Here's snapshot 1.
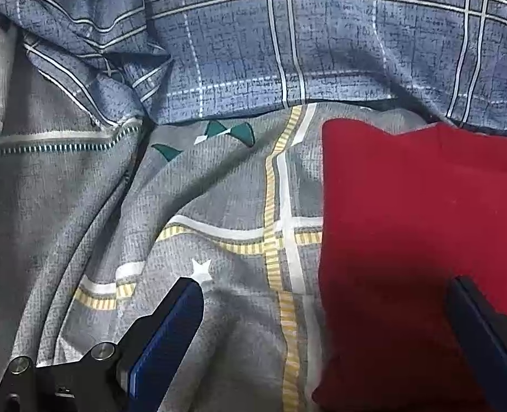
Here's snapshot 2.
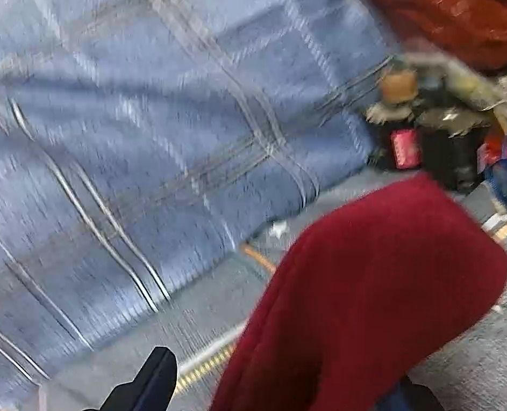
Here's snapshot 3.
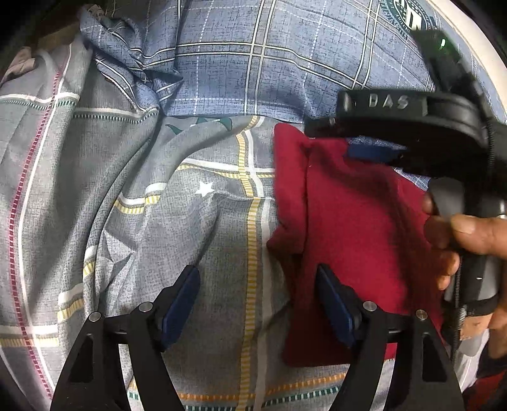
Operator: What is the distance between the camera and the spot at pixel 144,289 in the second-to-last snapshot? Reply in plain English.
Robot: The depth of the spot at pixel 144,289 in the second-to-last snapshot is 10.4 inches.
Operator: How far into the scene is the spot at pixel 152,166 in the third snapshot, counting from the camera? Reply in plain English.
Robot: The distance between the lens and the spot at pixel 152,166 in the third snapshot is 6.2 inches.
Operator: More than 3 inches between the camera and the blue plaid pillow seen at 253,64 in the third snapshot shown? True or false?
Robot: True
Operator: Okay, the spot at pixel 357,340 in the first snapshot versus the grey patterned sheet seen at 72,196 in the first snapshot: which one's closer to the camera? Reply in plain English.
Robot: Comparing how far the spot at pixel 357,340 in the first snapshot and the grey patterned sheet seen at 72,196 in the first snapshot are from the camera, the nearer is the spot at pixel 357,340 in the first snapshot.
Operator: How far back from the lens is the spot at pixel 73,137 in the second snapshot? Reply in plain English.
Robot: The z-distance from the camera to the spot at pixel 73,137 in the second snapshot is 8.1 inches.
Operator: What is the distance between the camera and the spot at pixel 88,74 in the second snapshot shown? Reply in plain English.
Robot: From the lens, the spot at pixel 88,74 in the second snapshot shown is about 8.0 inches away.
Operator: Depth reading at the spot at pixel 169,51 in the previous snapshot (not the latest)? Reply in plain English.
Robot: Relative to the camera, the spot at pixel 169,51 in the previous snapshot (not the latest) sits at a depth of 8.9 inches.
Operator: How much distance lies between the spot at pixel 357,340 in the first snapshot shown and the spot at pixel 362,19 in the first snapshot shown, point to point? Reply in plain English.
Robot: From the spot at pixel 357,340 in the first snapshot shown to the spot at pixel 362,19 in the first snapshot shown it is 8.4 inches.
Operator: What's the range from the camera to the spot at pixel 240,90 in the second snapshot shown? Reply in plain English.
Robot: The image puts the spot at pixel 240,90 in the second snapshot shown at a depth of 9.9 inches.
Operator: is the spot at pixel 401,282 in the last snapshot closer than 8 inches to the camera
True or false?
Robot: True
